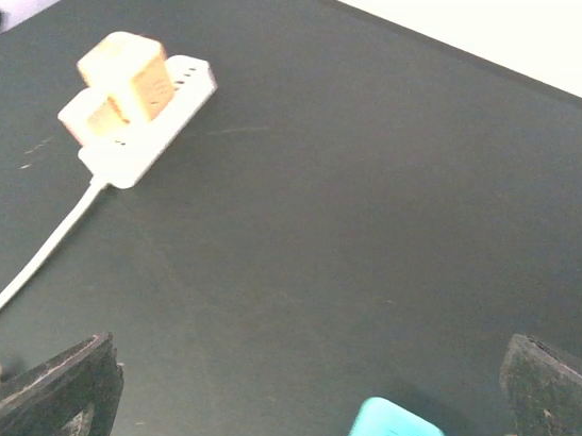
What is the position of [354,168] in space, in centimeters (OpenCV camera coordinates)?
(5.9, -4.6, 38.6)

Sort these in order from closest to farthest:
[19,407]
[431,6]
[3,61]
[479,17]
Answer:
[19,407] < [479,17] < [431,6] < [3,61]

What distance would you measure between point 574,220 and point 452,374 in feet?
0.547

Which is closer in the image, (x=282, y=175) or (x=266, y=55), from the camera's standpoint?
(x=282, y=175)

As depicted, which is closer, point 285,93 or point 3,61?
point 285,93

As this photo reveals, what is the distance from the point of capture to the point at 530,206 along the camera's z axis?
0.345 metres

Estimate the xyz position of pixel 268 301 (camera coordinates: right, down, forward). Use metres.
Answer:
(-0.017, 0.065, 0.330)

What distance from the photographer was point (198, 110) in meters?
0.454

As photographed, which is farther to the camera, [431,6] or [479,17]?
[431,6]

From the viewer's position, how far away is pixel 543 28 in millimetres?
396

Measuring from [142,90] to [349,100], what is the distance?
20.3cm

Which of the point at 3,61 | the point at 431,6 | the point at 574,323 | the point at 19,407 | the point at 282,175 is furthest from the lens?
the point at 3,61

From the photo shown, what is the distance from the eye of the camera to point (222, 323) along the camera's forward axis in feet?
1.066

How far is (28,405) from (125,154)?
35.3 centimetres

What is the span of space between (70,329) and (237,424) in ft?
0.518

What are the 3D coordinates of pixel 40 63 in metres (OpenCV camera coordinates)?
(-0.323, -0.200, 0.541)

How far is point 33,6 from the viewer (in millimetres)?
675

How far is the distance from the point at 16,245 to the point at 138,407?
0.204m

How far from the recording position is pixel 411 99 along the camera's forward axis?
42.5 cm

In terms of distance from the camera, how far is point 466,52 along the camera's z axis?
1.492 feet

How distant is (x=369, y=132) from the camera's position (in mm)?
407

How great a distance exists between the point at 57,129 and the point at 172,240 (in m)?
0.219

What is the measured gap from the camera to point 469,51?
468 mm
